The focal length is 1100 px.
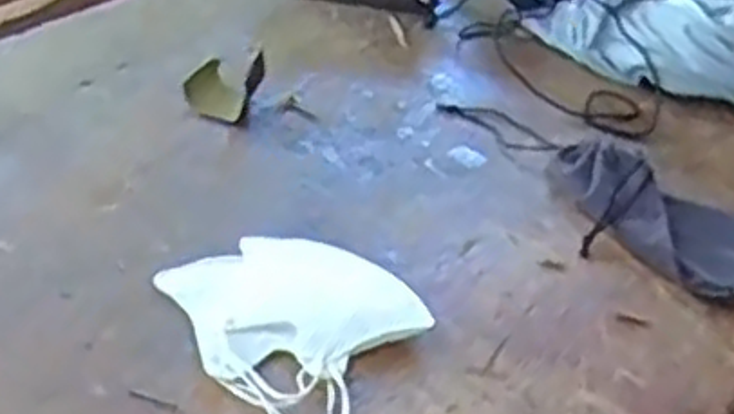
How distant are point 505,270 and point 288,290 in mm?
146

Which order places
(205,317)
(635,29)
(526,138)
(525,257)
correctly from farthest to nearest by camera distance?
1. (635,29)
2. (526,138)
3. (525,257)
4. (205,317)

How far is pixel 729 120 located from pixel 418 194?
30.1cm

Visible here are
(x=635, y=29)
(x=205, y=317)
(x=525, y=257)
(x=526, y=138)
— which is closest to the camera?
(x=205, y=317)

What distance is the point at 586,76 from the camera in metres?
0.945

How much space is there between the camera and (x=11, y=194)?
2.196 feet

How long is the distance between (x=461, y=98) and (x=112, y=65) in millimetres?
272

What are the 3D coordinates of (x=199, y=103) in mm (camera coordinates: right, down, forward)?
(-123, -76, 806)

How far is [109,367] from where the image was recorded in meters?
0.550

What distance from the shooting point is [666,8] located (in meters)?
0.945

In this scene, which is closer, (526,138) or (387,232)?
(387,232)

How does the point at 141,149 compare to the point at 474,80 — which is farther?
the point at 474,80

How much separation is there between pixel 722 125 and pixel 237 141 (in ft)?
1.277

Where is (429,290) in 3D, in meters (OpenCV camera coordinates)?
(0.036, 0.048, 0.640)

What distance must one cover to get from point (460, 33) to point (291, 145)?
0.246 metres

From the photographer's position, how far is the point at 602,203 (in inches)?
29.32

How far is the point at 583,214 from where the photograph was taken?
0.737 metres

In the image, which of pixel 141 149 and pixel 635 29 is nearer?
pixel 141 149

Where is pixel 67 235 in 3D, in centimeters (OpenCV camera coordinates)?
(-17.6, 1.7, 64.0)

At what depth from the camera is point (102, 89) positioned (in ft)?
2.660

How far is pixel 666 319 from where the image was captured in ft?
2.180

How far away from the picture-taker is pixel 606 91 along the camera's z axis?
90.9cm

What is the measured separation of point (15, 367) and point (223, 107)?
12.40 inches
